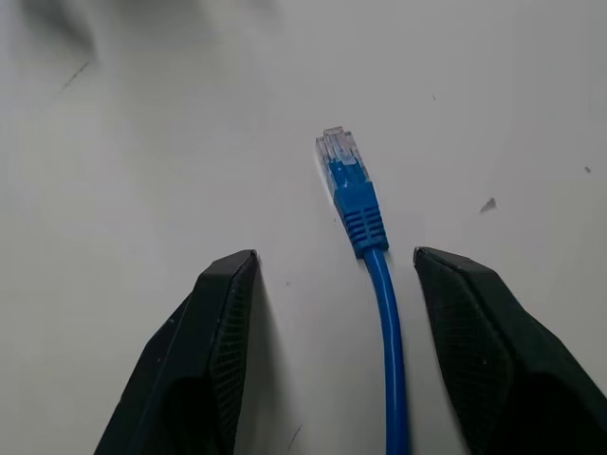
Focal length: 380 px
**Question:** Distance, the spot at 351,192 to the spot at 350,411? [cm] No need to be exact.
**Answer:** roughly 6 cm

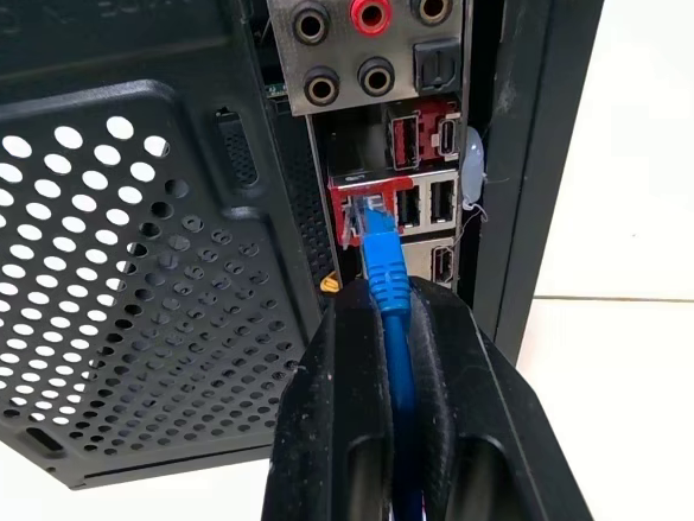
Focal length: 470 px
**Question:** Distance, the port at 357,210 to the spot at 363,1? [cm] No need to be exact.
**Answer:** roughly 5 cm

